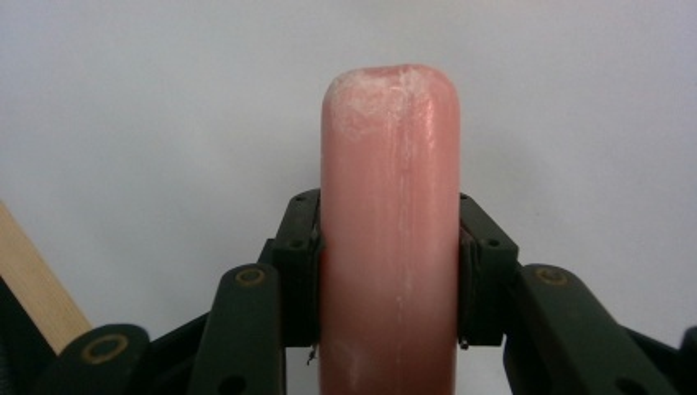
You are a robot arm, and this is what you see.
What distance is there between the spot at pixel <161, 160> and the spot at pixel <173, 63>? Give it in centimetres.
4.9

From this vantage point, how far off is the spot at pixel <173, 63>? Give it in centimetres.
17.4

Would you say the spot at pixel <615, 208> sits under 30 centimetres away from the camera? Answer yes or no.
Yes.

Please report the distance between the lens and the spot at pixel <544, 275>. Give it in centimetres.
7.0

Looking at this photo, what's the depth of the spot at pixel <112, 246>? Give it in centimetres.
16.3

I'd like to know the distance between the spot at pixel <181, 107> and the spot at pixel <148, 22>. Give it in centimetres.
4.9

